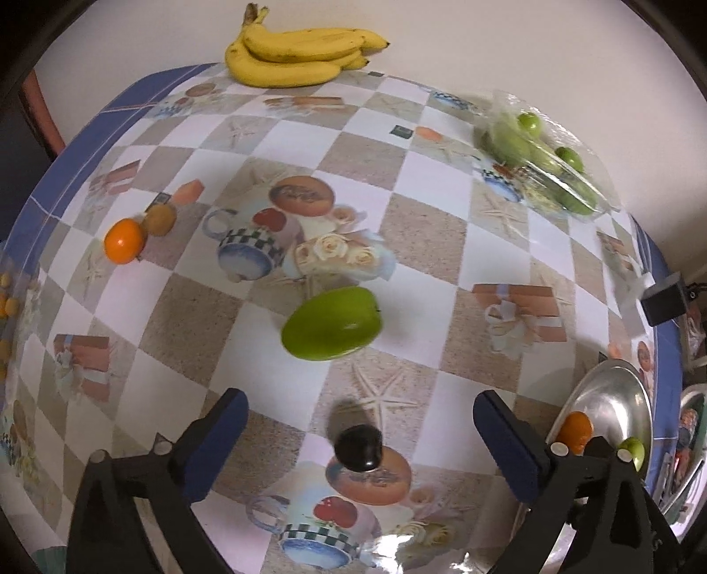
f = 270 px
### Suppose the green mango at pixel column 337, row 321 stays put and the orange at pixel column 128, row 247 is blown away from it. Would the orange at pixel column 128, row 247 drift to the right in the photo?
No

### Which way, left or right in the camera view, would the orange at pixel column 128, row 247 need to slide to close the horizontal gap with the green mango at pixel column 337, row 321?
Right

